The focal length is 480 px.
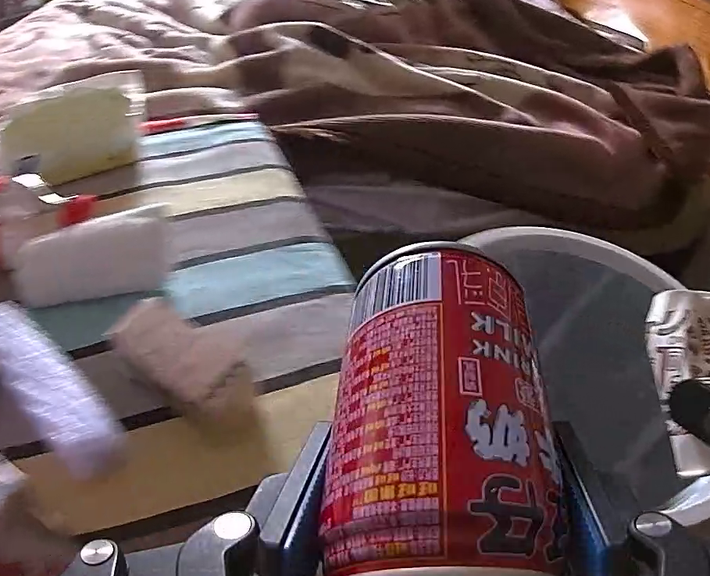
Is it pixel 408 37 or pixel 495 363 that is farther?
pixel 408 37

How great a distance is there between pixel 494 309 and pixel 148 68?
768 mm

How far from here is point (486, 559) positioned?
67 millimetres

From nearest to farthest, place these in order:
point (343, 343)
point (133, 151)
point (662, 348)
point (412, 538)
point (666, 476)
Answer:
point (412, 538) < point (662, 348) < point (343, 343) < point (666, 476) < point (133, 151)

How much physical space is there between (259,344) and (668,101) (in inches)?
33.67

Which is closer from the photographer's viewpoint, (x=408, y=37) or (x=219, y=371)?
(x=219, y=371)

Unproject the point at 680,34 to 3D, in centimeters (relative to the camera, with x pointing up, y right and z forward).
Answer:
(83.1, 97.4, 110.0)

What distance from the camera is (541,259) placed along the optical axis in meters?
0.35

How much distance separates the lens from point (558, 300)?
373 mm

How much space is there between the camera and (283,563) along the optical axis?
0.239ft

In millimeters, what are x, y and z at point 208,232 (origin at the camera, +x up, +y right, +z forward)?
(37, -99, 313)

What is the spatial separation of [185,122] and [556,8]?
61.91 inches

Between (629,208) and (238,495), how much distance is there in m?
0.69

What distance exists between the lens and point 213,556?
7.0cm

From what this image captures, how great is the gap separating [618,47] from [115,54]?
41.30 inches

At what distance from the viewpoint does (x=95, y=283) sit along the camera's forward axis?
253mm

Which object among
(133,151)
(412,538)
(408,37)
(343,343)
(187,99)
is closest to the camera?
(412,538)

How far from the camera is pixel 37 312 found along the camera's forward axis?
24.6 cm

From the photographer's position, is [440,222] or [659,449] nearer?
[659,449]

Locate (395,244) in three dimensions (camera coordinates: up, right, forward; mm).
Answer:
(54, 50, 597)

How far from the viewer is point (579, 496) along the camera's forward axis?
7.9 centimetres

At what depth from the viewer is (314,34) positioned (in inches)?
27.86

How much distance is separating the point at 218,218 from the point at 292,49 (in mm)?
459
